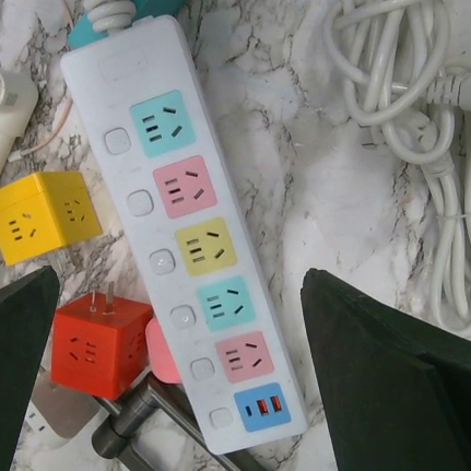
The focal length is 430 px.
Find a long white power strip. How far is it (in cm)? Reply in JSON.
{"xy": [132, 81], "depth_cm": 26.0}
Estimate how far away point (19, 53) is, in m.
0.373
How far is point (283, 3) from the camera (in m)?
0.303
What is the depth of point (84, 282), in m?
0.383
